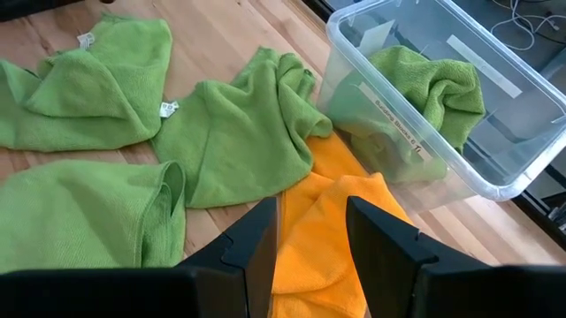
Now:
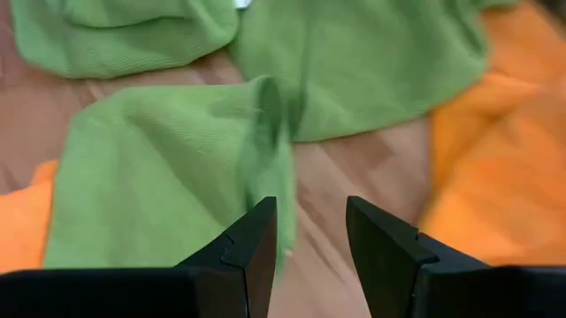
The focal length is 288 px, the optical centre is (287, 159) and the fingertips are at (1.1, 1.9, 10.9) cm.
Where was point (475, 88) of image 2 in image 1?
[305, 180]
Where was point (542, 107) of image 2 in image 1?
[333, 192]
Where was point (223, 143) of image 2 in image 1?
[132, 203]
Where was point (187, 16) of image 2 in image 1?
[123, 117]
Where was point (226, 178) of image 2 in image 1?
[130, 228]
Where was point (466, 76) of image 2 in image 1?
[301, 172]
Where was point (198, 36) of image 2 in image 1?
[128, 131]
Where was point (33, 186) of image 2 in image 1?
out of view
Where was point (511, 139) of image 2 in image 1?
[321, 211]
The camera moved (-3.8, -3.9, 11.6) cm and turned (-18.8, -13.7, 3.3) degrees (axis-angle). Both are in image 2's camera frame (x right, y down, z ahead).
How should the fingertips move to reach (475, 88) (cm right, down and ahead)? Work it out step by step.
Same point in image 1: (305, 180)
Lens distortion: small
Without the rotation = (305, 180) rotated by (18.8, 13.7, -3.3) degrees = (377, 79)
Disparity in x = 377 − 475 = -98 px
Pixels from centre = 377 − 287 = 90 px
Depth = (focal length × move right − pixels from centre × move ahead) ÷ disparity = (288 × (-3.8) − 90 × 11.6) ÷ (-98) = (-1094.4 − 1044) ÷ (-98) = -2138.4 ÷ (-98) = 21.8 cm
Right of the camera = (x − centre x) × depth ÷ focal length = (475 − 287) × 21.8 ÷ 288 = 14.2 cm
Down from the camera = (y − centre y) × depth ÷ focal length = (88 − 159) × 21.8 ÷ 288 = -5.4 cm
From the fingertips = (right, down, depth) − fingertips = (14.2, -5.4, 21.8) − (1.1, 1.9, 10.9) = (13.1, -7.3, 10.9) cm
Is that point where the fingertips would close? no
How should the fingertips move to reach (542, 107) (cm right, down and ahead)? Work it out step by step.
Same point in image 1: (333, 192)
Lens distortion: small
Without the rotation = (333, 192) rotated by (18.8, 13.7, -3.3) degrees = (409, 90)
Disparity in x = 409 − 542 = -133 px
Pixels from centre = 409 − 287 = 122 px
Depth = (focal length × move right − pixels from centre × move ahead) ÷ disparity = (288 × (-3.8) − 122 × 11.6) ÷ (-133) = (-1094.4 − 1415.2) ÷ (-133) = -2509.6 ÷ (-133) = 18.9 cm
Right of the camera ≈ 17.0 cm
Down from the camera ≈ -3.5 cm
From the fingertips = (right, down, depth) − fingertips = (17.0, -3.5, 18.9) − (1.1, 1.9, 10.9) = (15.9, -5.4, 8.0) cm
Is that point where the fingertips would close? no
